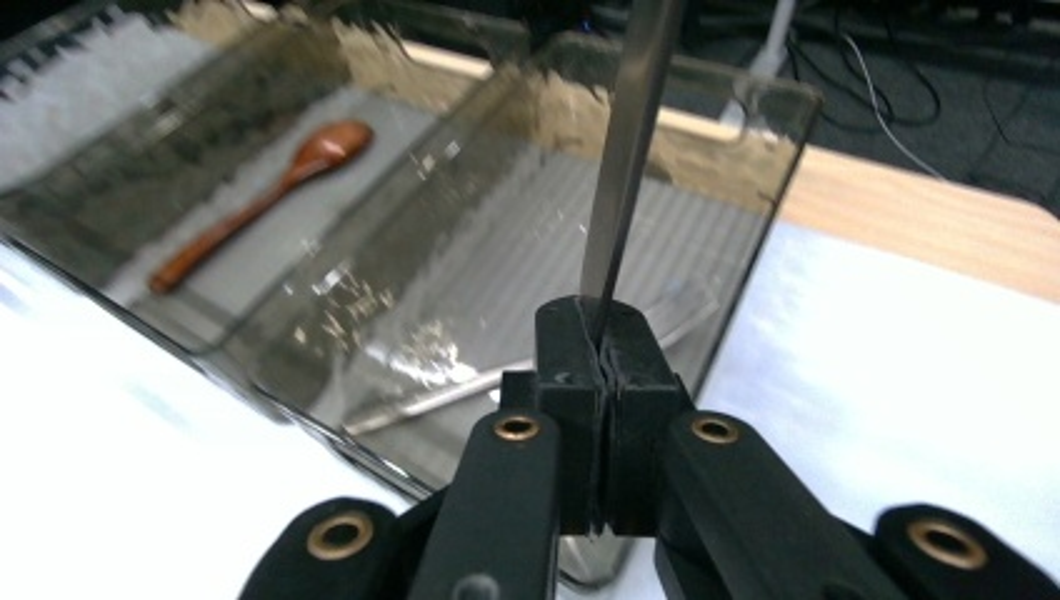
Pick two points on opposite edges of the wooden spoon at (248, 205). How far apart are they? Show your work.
Physical size ≈ 17.0 cm
Endpoints: (153, 275), (364, 122)
Apparent size = √((364 − 153)² + (275 − 122)²) = 261 px
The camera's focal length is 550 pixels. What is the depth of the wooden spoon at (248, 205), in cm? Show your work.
Depth = focal length × physical size / apparent size = 550 × 17.0 / 261 = 35.8 cm
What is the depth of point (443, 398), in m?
0.272
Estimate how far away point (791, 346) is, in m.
0.273
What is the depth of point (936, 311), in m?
0.276
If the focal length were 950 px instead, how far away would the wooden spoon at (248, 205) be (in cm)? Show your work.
Depth = focal length × physical size / apparent size = 950 × 17.0 / 261 = 61.9 cm
